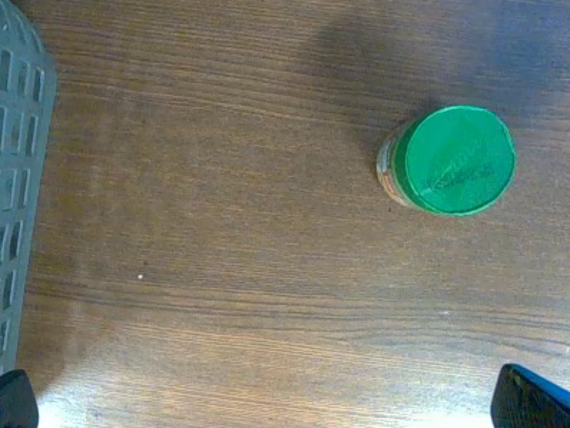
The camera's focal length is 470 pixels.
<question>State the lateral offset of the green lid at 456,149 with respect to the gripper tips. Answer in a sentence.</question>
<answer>The horizontal offset in the image from the tool tip to the green lid at 456,149 is 11.2 cm to the right.</answer>
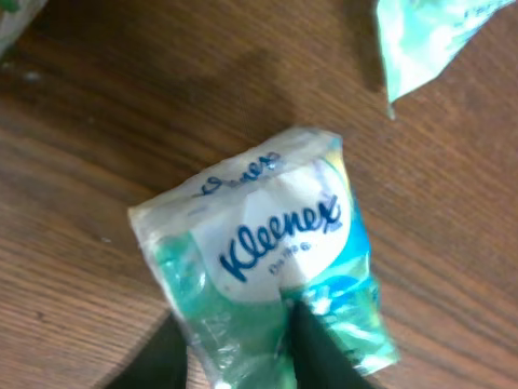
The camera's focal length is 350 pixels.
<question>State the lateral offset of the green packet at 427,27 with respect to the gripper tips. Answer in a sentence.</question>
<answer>The horizontal offset in the image from the tool tip to the green packet at 427,27 is 4.6 cm to the right.</answer>
